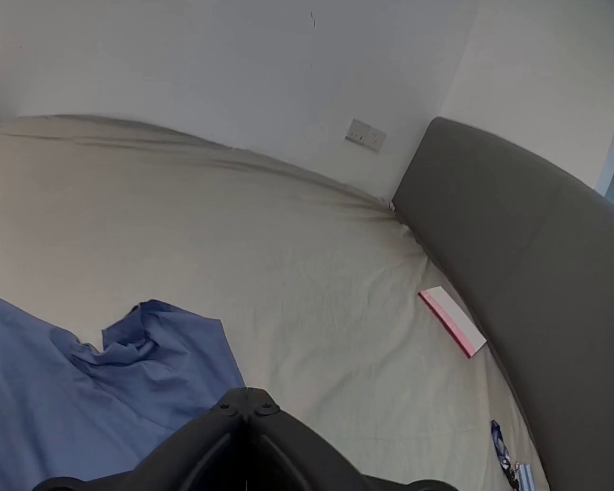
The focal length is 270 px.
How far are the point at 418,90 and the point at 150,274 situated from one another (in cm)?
128.9

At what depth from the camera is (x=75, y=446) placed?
0.127 m

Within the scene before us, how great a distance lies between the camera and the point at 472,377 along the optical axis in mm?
473

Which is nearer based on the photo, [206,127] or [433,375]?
[433,375]

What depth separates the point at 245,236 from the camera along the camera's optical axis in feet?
1.754

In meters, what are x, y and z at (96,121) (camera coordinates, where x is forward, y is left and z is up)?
(0.825, 0.850, 0.572)

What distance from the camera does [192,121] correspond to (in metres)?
1.005

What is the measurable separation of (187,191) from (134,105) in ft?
2.360

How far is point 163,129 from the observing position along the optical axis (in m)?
0.970

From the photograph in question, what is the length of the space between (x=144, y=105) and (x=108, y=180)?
0.646 m

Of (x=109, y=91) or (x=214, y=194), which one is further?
(x=109, y=91)

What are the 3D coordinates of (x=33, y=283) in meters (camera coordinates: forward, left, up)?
(0.228, 0.364, -0.040)

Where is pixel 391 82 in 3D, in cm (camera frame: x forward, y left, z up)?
(103.9, -40.2, 71.8)

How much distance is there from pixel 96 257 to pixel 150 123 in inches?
36.26

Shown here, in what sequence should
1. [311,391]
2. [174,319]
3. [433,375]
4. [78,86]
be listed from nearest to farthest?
[174,319] → [311,391] → [433,375] → [78,86]

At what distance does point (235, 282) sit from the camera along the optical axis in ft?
1.345

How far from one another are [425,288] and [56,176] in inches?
39.31

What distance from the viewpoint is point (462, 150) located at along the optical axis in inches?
35.29

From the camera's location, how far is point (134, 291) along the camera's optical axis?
1.009 ft

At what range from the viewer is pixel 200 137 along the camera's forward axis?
1039 mm

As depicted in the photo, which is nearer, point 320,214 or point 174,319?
point 174,319

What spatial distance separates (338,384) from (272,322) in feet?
0.423

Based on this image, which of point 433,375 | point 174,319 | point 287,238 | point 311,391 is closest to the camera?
point 174,319
